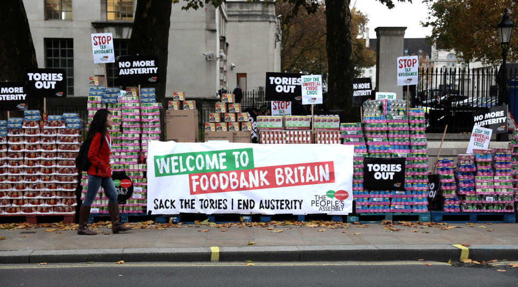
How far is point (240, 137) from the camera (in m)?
10.719
